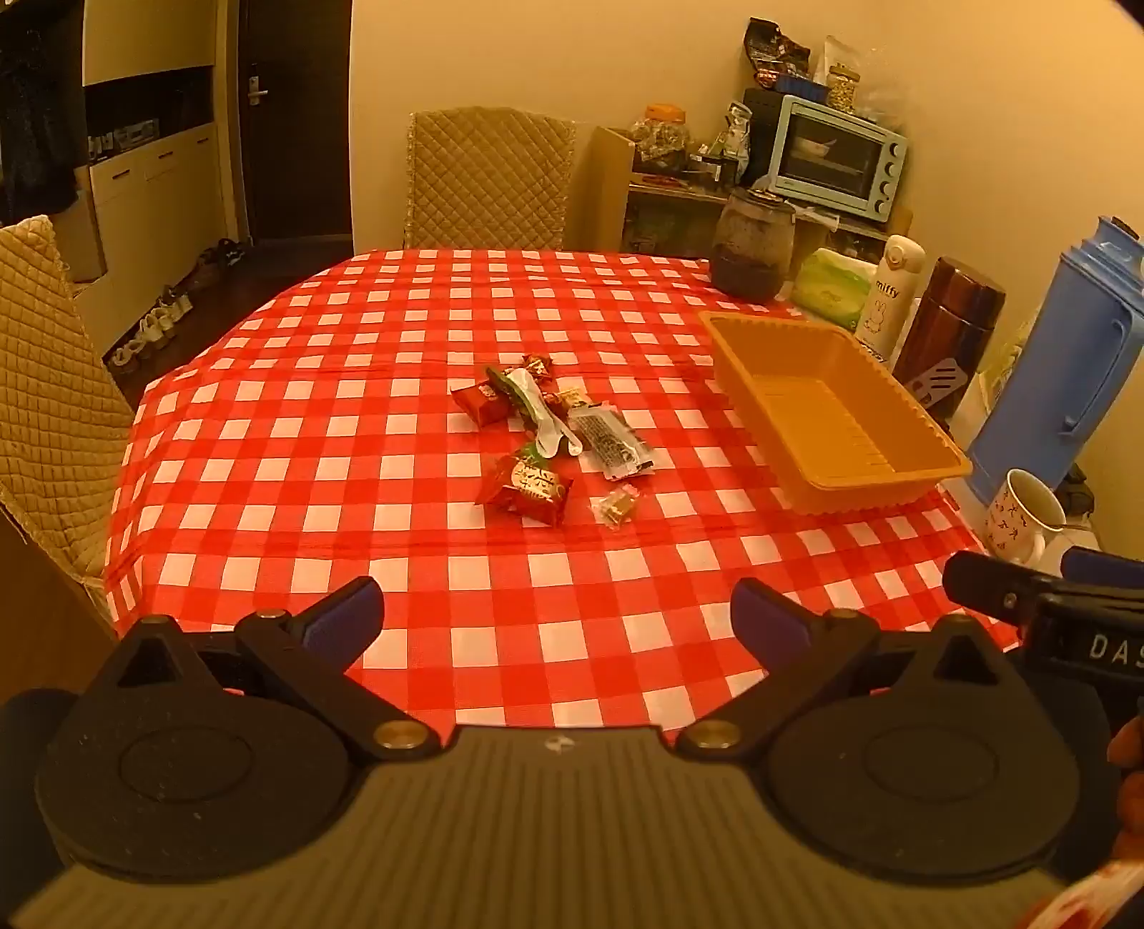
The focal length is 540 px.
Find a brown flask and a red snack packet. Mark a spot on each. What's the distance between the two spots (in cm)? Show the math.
Brown flask: at (959, 308), depth ≈ 51.0 cm
Red snack packet: at (522, 488), depth ≈ 37.7 cm
Gap in the image plane ≈ 56.7 cm
Depth gap = 51.0 - 37.7 = 13.3 cm
Straight-line distance = √(gap in the image plane² + depth gap²) = √(56.7² + 13.3²) = 58.2 cm
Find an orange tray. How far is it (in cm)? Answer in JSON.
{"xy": [840, 434], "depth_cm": 52.0}
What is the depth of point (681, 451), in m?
0.471
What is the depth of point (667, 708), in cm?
28.5
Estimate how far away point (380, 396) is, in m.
0.488
